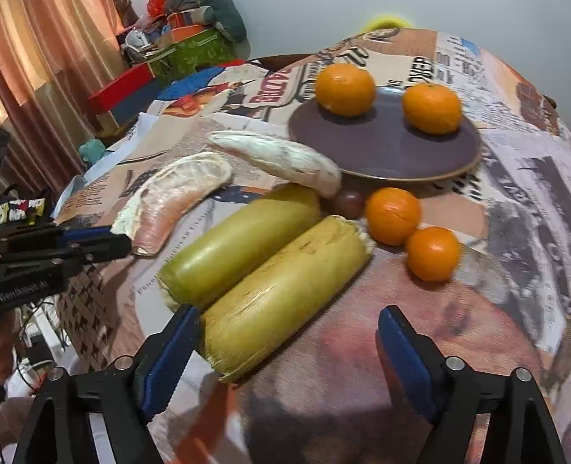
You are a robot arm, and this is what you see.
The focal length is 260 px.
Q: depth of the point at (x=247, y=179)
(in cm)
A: 22.7 cm
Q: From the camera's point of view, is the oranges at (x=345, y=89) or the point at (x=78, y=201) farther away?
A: the point at (x=78, y=201)
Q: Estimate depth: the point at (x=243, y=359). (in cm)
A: 11.3 cm
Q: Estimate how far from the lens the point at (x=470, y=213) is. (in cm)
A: 16.0 cm
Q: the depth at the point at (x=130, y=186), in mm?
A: 281 mm
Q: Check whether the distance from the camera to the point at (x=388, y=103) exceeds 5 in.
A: yes
